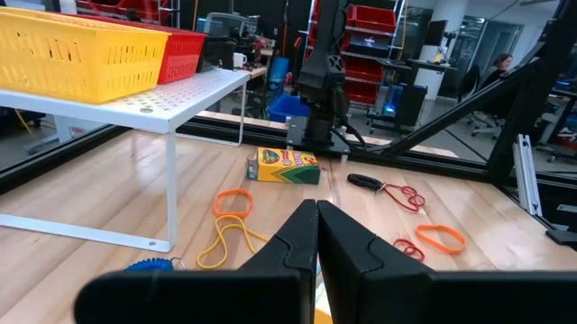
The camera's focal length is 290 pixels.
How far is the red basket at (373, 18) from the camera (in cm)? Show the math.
Actual size ≈ 49.0 cm
Edge pixels: (355, 16), (395, 22)
Apparent size = √((395 - 355)² + (22 - 16)²) = 40 px
Distance from the camera = focal length · actual size / apparent size = 290 · 49.0 / 40 = 355.2 cm
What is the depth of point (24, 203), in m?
0.32
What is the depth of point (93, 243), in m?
0.28
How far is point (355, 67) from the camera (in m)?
3.59
